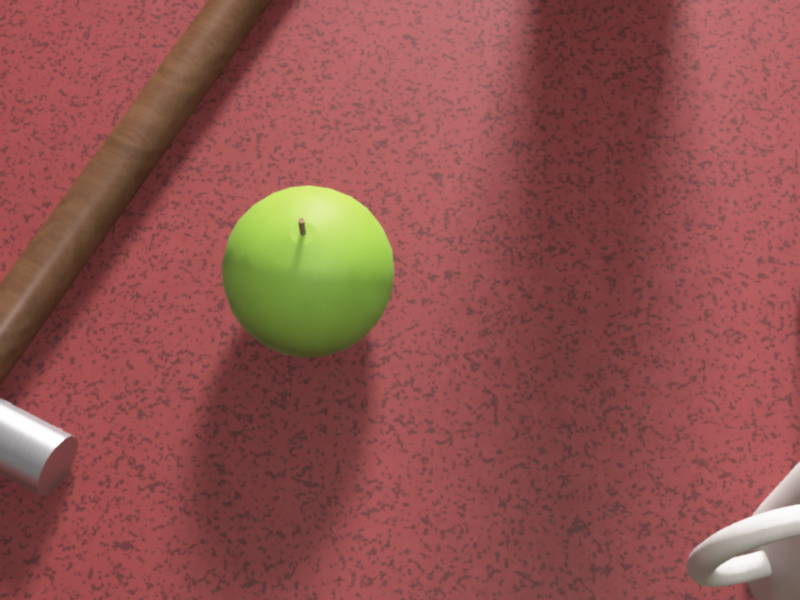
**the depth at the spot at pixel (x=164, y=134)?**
Around 0.560 metres.

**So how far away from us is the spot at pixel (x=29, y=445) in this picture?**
Around 0.486 metres.

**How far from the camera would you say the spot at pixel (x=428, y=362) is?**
Around 0.531 metres.

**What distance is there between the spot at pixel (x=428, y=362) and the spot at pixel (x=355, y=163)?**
Around 0.107 metres.

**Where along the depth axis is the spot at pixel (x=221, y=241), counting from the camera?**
Around 0.557 metres.

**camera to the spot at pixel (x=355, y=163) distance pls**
Around 0.575 metres.

